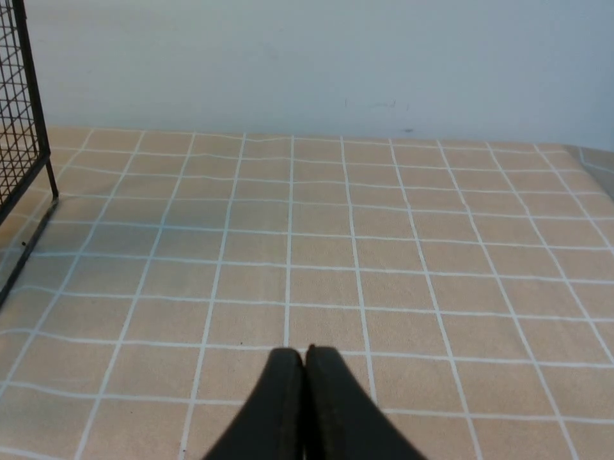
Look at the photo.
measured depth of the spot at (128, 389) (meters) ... 0.304
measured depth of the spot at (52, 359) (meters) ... 0.321
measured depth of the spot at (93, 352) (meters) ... 0.326
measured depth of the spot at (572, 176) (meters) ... 0.524
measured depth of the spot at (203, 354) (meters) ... 0.327
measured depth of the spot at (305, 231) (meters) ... 0.438
